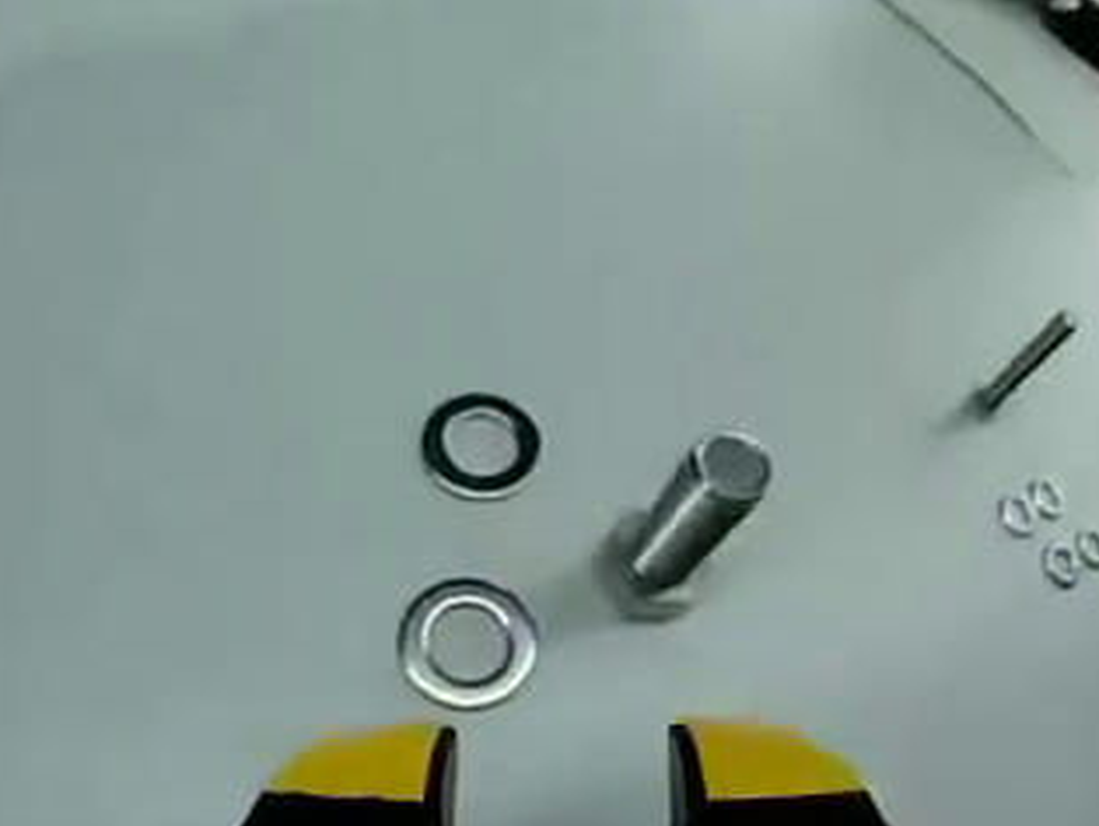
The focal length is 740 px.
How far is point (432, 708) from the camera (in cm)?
18.3
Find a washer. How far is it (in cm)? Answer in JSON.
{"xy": [474, 607], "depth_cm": 20.0}
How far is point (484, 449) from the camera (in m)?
0.23
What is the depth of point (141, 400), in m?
0.21
